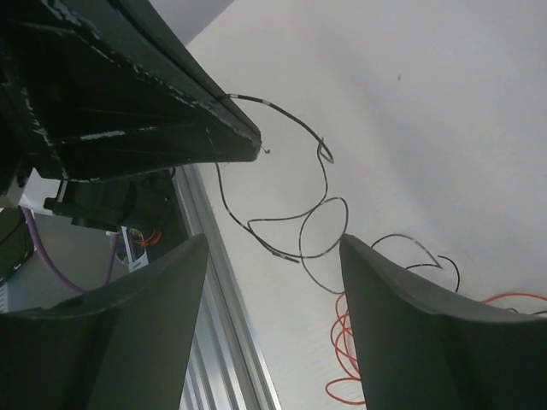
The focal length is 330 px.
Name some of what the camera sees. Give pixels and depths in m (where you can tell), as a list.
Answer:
- table (410, 102): 0.341 m
- black strand (318, 224)

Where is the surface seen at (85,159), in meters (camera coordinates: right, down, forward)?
(-0.077, -0.020, 0.134)

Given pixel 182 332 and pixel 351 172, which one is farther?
pixel 351 172

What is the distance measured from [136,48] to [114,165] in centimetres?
5.2

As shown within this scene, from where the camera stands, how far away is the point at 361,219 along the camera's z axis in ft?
1.106

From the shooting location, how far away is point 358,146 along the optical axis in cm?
35.7

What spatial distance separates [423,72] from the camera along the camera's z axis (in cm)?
34.1

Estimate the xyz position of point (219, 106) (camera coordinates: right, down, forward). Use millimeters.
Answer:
(-22, -42, 134)

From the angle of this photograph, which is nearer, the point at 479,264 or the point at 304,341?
the point at 479,264

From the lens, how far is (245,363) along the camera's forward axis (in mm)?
364

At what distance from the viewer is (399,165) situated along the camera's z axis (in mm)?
331

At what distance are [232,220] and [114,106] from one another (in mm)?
299

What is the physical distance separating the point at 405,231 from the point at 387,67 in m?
0.184

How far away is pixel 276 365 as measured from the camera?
346 millimetres

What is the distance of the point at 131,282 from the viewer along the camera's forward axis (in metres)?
0.092

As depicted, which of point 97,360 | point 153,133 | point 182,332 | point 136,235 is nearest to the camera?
point 97,360

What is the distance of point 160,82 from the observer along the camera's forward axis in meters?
0.114

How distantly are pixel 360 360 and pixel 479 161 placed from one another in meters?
0.253
